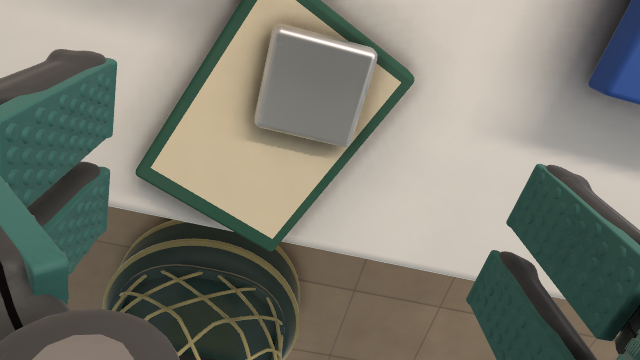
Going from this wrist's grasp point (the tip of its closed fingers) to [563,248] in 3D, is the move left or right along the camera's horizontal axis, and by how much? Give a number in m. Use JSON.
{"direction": "right", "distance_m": 0.059}

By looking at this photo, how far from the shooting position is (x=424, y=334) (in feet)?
5.18

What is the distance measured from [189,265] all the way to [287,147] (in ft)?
3.26

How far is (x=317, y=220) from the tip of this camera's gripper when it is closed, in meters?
0.15

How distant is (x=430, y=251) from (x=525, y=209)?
172mm

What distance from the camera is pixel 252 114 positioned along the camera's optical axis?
0.756 feet

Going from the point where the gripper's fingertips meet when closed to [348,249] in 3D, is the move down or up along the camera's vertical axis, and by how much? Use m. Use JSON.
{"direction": "down", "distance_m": 0.040}

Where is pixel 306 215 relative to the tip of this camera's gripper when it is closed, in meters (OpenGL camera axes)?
(-0.007, -0.017, -0.150)

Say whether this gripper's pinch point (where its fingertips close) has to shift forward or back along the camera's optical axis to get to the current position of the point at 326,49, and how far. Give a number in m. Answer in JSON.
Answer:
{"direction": "forward", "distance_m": 0.076}

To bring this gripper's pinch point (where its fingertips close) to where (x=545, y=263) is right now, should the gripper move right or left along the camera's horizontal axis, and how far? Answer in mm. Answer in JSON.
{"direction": "right", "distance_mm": 58}

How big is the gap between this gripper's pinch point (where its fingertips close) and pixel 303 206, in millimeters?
127

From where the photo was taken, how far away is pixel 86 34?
0.748ft

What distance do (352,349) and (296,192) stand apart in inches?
58.22

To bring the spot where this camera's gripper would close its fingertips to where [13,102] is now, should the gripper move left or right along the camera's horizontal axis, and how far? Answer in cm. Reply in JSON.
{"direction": "left", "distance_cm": 5.1}

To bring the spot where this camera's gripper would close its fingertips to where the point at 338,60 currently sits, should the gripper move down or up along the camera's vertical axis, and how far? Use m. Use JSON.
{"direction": "up", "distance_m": 0.059}

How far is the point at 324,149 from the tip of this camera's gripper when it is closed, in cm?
11.3

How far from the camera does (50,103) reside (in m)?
0.08

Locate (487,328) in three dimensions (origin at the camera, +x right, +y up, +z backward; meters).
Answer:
(0.048, -0.043, -0.131)

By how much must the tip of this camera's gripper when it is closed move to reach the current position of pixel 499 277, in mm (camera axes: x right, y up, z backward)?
(53, -24, -3)

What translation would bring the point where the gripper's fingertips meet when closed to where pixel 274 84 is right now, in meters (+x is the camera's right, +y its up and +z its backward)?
(-0.020, 0.049, -0.083)
